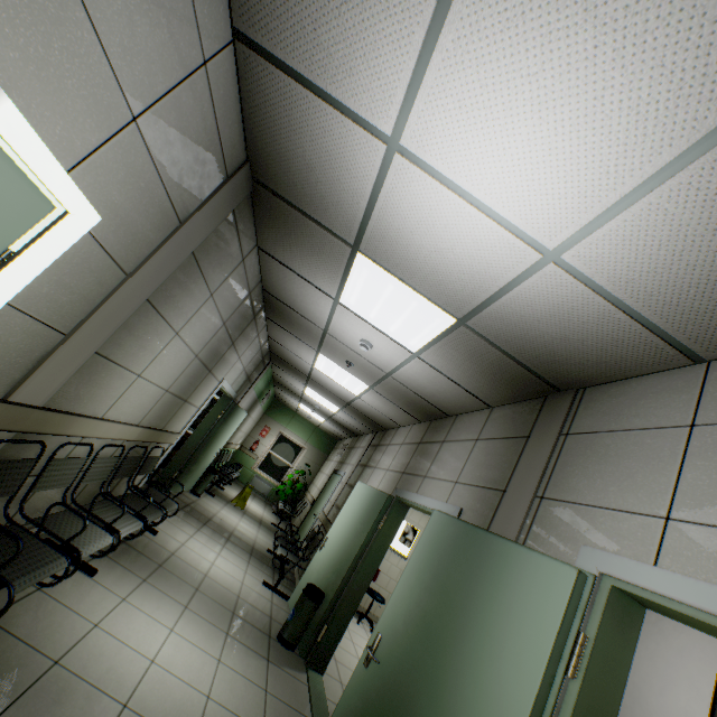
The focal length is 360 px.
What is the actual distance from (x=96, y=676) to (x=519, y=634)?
8.55 feet

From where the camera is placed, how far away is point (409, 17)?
1.35m

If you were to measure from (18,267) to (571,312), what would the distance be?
9.12 ft

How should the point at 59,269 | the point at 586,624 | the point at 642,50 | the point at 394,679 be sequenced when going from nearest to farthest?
the point at 642,50
the point at 586,624
the point at 59,269
the point at 394,679

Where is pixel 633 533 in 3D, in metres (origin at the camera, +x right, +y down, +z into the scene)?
(1.30, 0.83, 1.69)

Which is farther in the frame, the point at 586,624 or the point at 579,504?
the point at 579,504

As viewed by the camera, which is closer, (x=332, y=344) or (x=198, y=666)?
(x=198, y=666)

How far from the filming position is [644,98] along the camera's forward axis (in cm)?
118

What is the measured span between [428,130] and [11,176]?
1.69m

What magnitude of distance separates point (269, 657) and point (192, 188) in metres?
4.44

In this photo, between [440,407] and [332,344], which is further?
[332,344]

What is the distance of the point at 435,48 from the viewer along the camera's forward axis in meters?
1.39

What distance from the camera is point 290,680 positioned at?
11.7 ft

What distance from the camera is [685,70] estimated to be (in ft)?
3.53

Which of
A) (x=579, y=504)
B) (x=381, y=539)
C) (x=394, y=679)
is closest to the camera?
(x=579, y=504)

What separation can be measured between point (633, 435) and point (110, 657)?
3696mm

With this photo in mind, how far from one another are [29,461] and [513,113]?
3.38m

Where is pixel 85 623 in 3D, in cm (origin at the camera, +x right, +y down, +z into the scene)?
(-200, 195, 263)

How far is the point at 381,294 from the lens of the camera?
3.12 m

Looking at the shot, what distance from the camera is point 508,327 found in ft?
8.34

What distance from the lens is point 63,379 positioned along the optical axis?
88.3 inches

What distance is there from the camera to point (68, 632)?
2469 millimetres

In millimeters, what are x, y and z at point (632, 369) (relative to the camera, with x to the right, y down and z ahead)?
(1689, 66, 2211)
